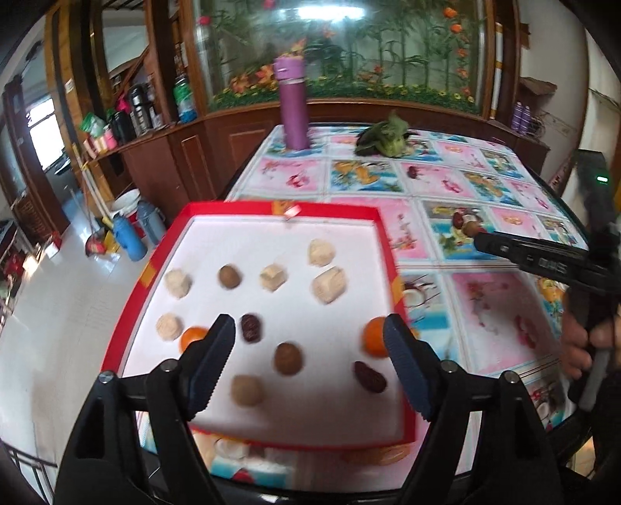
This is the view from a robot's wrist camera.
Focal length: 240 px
<question>Is it the case that the red tray at pixel x=132, y=310 is closer to the camera than the date at pixel x=369, y=377? True or false?</question>
<answer>false</answer>
<question>how much behind the orange at pixel x=374, y=342 is the purple flask at pixel x=294, y=108
(in cm) Answer in a sentence.</question>
<answer>Depth difference is 27.6 centimetres.</answer>
<question>please estimate depth for the brown fruit at pixel x=288, y=357
(in cm) Tell me briefly.</question>
<answer>Roughly 16.4 centimetres.</answer>
<question>Find the depth of the beige ball at pixel x=247, y=390. (in cm) Tell me briefly.</question>
<answer>Depth: 15.1 centimetres.</answer>
<question>What's nearer the camera in this picture, the spot at pixel x=193, y=134 or the green vegetable at pixel x=384, y=140? Tell me briefly.</question>
<answer>the green vegetable at pixel x=384, y=140</answer>
